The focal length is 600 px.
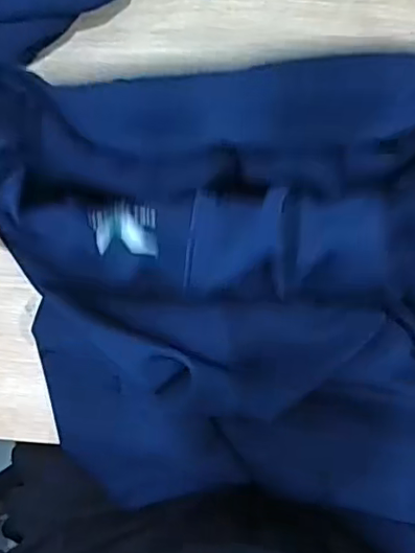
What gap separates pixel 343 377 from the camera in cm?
36.9

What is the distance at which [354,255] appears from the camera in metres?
0.316

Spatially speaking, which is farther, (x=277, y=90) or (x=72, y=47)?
(x=72, y=47)

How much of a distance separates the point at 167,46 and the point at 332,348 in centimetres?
22.1

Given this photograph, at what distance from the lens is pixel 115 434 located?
37.0cm

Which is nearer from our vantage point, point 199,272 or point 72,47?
point 199,272

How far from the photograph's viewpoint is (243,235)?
12.69 inches

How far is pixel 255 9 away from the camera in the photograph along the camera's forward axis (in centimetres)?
41.8

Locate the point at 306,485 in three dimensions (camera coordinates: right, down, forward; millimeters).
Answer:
(65, 137, 372)

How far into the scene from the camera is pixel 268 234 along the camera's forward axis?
1.057 ft

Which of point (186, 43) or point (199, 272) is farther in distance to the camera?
point (186, 43)

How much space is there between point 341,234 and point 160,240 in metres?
0.094

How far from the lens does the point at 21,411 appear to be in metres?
0.391

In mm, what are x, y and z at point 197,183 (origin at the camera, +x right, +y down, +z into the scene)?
(-6, -48, 340)

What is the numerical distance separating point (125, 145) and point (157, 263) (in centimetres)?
6.4

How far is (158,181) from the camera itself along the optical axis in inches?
13.23

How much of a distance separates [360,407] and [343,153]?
15.4 centimetres

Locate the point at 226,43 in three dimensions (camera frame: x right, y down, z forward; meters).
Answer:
(0.012, -0.146, 0.418)

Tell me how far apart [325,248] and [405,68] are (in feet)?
0.294

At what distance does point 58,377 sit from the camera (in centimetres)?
38.0

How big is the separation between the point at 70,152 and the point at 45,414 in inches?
6.82
